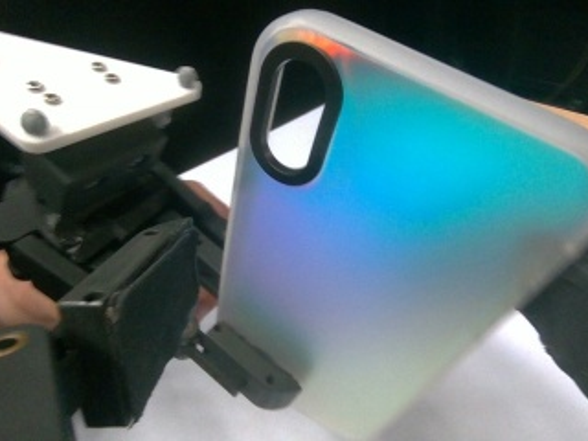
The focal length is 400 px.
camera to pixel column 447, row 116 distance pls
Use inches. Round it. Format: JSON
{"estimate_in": 3}

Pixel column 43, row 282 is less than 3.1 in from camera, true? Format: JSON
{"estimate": false}

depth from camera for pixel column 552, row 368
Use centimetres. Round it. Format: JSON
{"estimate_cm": 23}

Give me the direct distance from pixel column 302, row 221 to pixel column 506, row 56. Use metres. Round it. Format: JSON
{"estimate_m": 1.57}

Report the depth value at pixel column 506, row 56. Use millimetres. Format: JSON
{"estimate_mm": 1367}

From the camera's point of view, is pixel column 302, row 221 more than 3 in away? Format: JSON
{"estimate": true}

